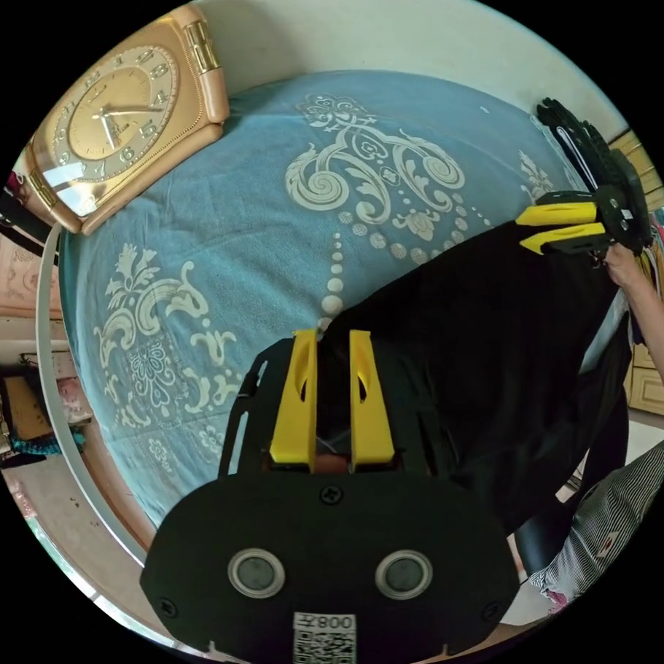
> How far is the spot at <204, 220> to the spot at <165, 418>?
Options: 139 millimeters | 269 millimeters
269 millimeters
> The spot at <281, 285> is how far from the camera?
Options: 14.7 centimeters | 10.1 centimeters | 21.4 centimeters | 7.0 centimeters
21.4 centimeters
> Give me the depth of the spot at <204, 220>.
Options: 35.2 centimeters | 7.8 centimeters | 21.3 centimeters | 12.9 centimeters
21.3 centimeters
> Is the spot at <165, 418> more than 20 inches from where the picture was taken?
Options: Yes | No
No
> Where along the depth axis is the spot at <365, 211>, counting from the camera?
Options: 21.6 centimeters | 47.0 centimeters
21.6 centimeters
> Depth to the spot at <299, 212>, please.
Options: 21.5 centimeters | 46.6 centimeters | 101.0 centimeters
21.5 centimeters
